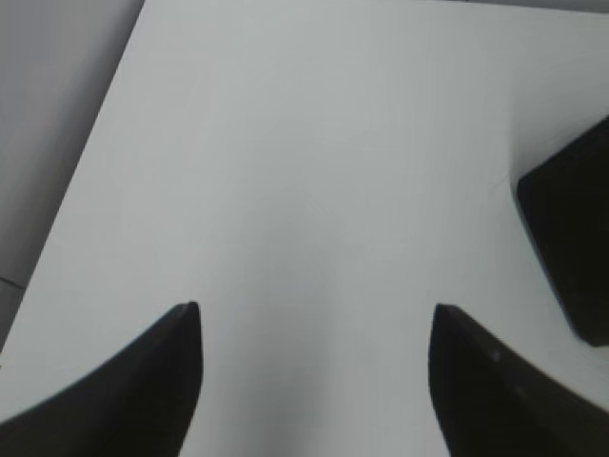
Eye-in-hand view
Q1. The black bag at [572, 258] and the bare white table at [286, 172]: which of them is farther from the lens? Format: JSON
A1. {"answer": "bare white table"}

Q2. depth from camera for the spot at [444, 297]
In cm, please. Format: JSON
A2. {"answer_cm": 37.1}

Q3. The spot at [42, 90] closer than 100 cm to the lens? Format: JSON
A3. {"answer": true}

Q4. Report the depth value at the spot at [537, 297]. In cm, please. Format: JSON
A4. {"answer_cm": 36.8}

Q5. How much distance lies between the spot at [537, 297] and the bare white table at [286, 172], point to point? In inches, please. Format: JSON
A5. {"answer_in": 9.2}

